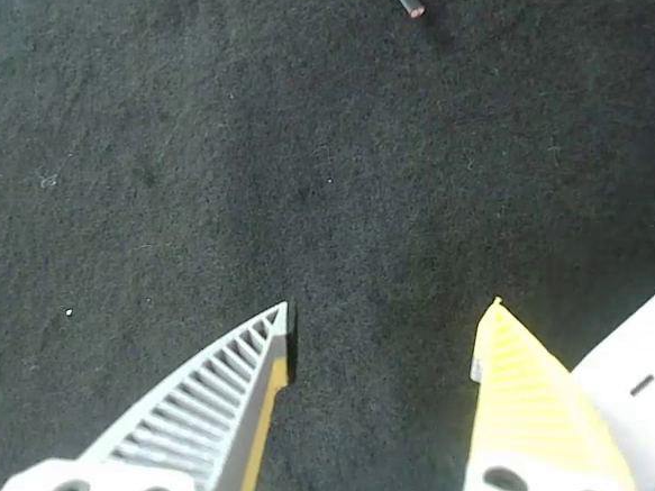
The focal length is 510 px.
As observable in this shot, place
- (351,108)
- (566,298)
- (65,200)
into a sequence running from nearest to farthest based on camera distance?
(566,298), (351,108), (65,200)

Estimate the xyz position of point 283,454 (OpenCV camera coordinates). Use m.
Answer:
(-0.013, 0.063, 0.154)

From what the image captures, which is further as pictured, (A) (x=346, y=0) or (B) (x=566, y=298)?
(A) (x=346, y=0)

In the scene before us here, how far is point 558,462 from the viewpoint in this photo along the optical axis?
8.4 cm

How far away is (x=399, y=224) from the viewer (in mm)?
154

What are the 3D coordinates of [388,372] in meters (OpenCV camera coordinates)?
(0.018, 0.037, 0.148)

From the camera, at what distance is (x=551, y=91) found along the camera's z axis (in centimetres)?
14.7

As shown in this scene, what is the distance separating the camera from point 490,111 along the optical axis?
0.151 m

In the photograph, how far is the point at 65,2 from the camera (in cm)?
21.5

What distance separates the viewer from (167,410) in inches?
3.58

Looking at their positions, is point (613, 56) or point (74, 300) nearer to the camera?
point (613, 56)

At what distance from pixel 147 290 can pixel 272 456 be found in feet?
0.234

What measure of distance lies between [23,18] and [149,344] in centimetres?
16.0

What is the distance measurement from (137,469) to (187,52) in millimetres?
157

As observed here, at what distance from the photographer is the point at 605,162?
139mm

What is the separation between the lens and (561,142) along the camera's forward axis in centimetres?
14.3

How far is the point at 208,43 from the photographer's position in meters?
0.188

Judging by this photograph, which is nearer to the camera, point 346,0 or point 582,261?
point 582,261

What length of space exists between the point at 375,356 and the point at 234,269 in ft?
0.182

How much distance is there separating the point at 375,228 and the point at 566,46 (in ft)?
0.250

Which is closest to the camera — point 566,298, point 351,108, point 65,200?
point 566,298

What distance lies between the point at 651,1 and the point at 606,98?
31 mm

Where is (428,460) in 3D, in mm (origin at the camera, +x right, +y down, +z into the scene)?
(28, 59, 140)
